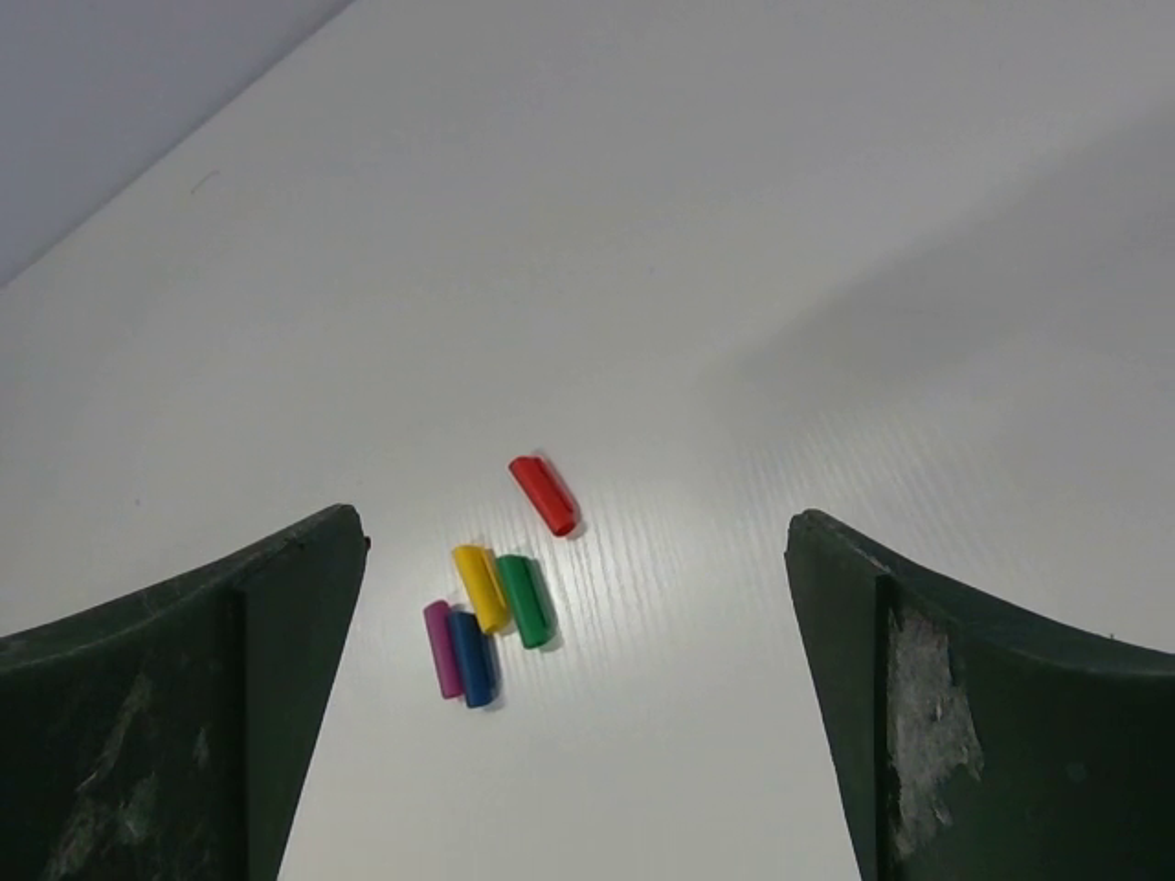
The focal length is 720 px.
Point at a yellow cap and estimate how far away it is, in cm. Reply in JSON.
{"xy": [474, 560], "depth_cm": 32.3}
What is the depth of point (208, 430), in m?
0.460
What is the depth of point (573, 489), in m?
0.318
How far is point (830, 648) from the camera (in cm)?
12.1
